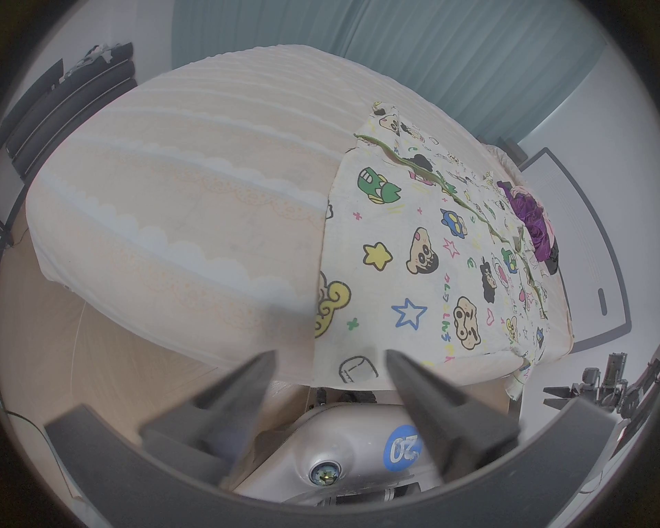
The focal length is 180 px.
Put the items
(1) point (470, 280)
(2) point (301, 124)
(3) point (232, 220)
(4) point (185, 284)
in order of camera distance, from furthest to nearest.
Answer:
1. (2) point (301, 124)
2. (1) point (470, 280)
3. (3) point (232, 220)
4. (4) point (185, 284)

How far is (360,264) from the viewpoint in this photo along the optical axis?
0.124 meters

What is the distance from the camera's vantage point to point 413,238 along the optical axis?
155 millimetres

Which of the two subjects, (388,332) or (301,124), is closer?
(388,332)

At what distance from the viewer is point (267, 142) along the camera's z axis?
15.3cm

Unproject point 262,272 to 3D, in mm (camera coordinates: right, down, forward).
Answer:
(-40, 5, 103)

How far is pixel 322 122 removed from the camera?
204mm

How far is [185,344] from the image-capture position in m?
0.078

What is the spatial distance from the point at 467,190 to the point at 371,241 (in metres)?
0.286

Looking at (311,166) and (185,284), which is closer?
(185,284)

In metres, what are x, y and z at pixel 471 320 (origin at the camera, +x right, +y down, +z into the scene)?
(0.139, 0.055, 0.141)

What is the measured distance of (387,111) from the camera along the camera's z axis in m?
0.267

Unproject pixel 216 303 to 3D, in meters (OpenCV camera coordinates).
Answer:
(-0.063, 0.022, 0.089)

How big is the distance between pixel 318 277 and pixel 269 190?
77mm

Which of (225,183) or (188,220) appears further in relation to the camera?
(225,183)

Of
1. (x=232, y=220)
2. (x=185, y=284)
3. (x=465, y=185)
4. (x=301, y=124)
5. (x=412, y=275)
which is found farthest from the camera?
(x=465, y=185)

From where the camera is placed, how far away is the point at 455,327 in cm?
13.2

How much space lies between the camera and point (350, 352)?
0.336 ft

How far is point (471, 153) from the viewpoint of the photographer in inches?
20.79

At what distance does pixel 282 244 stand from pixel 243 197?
0.158 feet

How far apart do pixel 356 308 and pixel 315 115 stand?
0.861ft

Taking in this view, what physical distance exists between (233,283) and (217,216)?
48 mm

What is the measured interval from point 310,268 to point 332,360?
0.058 meters
